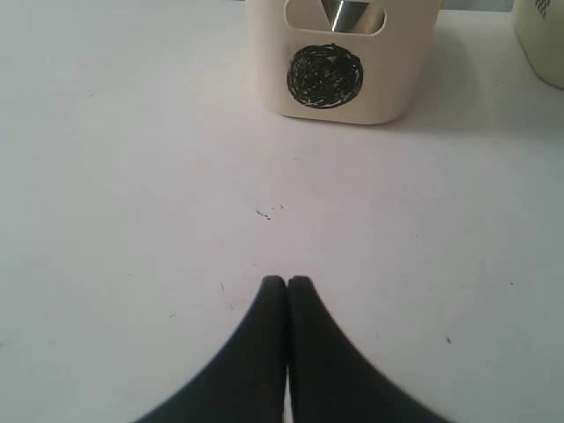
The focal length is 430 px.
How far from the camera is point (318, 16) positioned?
0.362 m

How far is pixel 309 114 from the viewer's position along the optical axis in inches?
16.49

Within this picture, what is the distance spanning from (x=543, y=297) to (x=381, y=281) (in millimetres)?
102

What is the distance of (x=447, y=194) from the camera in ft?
1.161

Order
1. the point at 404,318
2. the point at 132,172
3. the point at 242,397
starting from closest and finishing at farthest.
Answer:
1. the point at 242,397
2. the point at 404,318
3. the point at 132,172

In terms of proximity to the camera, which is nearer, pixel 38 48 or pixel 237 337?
pixel 237 337

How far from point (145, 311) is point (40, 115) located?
270 mm

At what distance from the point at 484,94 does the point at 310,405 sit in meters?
0.486

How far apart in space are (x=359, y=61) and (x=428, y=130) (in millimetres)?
108

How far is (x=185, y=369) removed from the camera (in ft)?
0.790

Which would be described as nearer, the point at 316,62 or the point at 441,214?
the point at 441,214

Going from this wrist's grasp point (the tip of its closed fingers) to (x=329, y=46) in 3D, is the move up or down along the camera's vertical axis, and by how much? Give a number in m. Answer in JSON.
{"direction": "up", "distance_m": 0.152}

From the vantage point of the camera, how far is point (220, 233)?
31.7 cm

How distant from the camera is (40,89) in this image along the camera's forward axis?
47.0 cm

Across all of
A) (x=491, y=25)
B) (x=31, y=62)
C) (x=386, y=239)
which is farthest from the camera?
(x=491, y=25)

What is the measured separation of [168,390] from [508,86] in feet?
1.518

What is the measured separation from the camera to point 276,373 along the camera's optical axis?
7.3cm

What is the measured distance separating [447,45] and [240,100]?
300 mm

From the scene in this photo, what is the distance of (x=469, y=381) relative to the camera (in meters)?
0.238

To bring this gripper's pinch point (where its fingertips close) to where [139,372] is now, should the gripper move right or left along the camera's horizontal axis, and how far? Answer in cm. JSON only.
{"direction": "left", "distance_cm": 7.9}

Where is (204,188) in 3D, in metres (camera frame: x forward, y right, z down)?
(0.355, -0.062, -0.003)

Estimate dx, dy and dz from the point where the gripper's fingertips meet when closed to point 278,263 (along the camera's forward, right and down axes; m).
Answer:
(0.178, -0.003, 0.017)

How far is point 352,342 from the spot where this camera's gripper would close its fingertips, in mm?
151

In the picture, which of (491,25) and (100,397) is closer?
(100,397)

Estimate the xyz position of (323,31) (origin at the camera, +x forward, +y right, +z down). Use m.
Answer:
(0.352, 0.035, -0.130)

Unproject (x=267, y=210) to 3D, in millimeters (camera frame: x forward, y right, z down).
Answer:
(336, -10, 14)

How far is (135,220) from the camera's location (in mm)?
326
